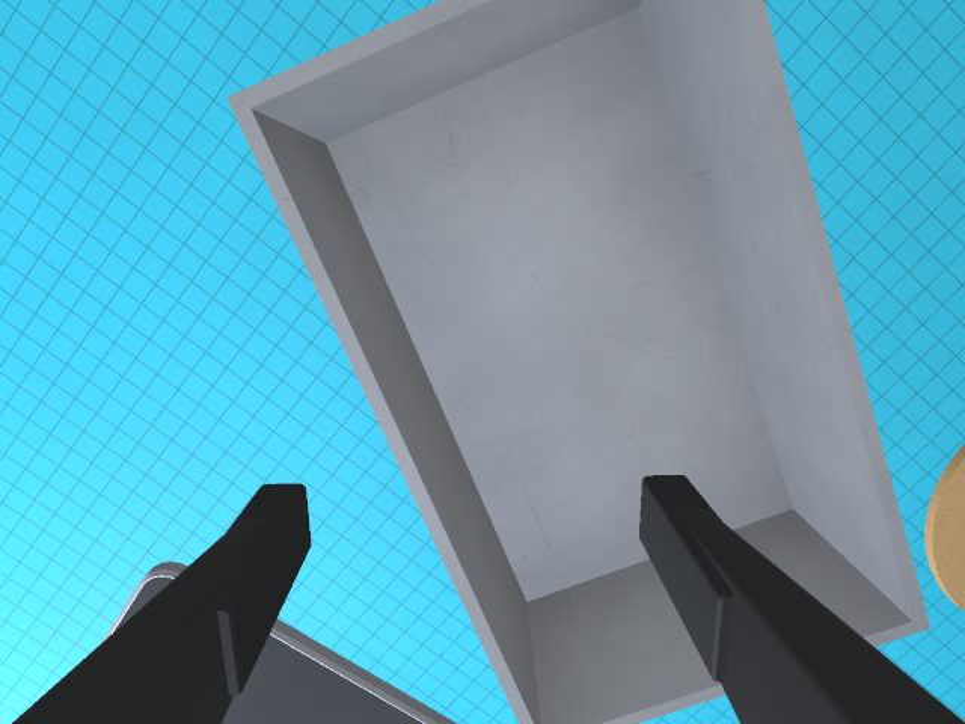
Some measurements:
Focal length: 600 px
How much more forward travel do the fingers need to be level with the bin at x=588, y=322? I need it in inches. A rough figure will do.
Answer: 3 inches
How much should the hand move up or down, in its own frame, to line up with pixel x=444, y=582? I need it in inches. A rough figure will do.
Answer: 3 inches down
How far must I push the gripper forward so the fingertips line up with pixel x=603, y=121? I need it in inches. A rough figure will do.
Answer: 3 inches
How far are the tips of the gripper jaws from pixel x=929, y=392? I need it in inches. A rough figure will do.
Answer: 7 inches
